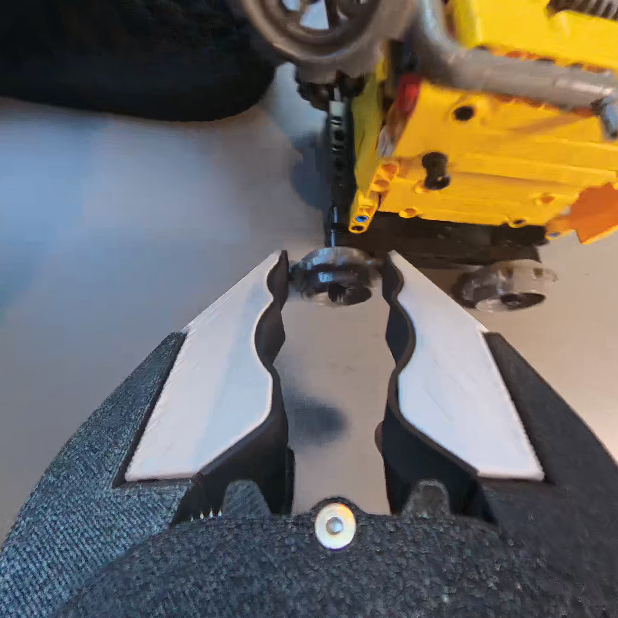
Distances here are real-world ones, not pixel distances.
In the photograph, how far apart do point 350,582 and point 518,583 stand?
21 millimetres

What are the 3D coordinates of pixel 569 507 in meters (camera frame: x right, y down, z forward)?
(0.042, 0.031, 0.056)

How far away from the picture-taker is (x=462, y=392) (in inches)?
2.98

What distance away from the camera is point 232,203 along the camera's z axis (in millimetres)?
195

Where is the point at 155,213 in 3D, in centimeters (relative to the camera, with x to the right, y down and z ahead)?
(-7.8, -5.0, 19.3)

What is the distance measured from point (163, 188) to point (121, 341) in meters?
0.082

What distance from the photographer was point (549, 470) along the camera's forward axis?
0.061 meters

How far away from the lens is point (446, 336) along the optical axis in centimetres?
9.0

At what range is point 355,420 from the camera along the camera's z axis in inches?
6.46

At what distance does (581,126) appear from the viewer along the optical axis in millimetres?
85

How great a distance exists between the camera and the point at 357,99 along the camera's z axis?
14.1 centimetres

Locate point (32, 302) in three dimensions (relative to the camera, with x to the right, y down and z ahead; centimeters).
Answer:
(-12.6, -0.4, 17.9)

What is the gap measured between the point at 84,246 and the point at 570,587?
21.2 cm

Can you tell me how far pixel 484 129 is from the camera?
0.288 feet

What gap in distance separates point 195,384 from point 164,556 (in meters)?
0.035

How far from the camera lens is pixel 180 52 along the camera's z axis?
0.654 feet

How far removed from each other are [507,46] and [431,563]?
98 millimetres

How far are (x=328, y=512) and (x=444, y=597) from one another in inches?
0.71
